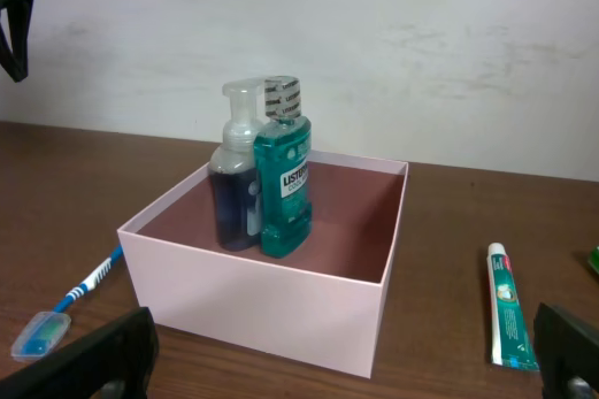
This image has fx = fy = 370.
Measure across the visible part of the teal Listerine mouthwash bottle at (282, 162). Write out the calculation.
Actual size ≈ 17.9 cm
Endpoints: (282, 76), (282, 256)
Size in the image = 256 - 76 = 180 px
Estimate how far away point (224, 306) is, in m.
0.270
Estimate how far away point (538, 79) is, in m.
0.534
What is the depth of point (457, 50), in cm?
53.5
